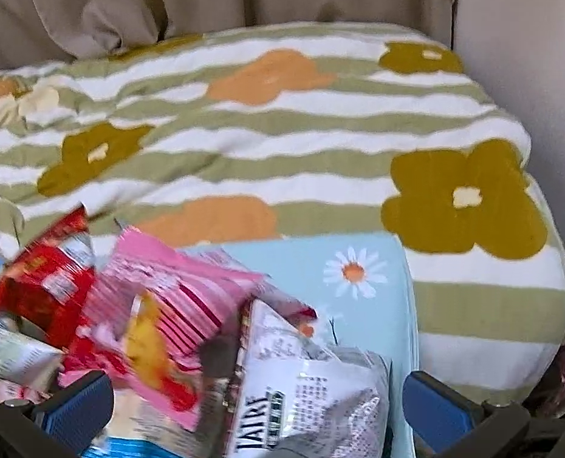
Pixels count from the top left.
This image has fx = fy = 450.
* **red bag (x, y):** (47, 272)
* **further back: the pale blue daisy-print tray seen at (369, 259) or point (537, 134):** point (537, 134)
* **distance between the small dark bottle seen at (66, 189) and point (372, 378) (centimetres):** no small dark bottle in view
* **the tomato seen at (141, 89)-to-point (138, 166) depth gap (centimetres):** not found
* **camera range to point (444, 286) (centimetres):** 57.6
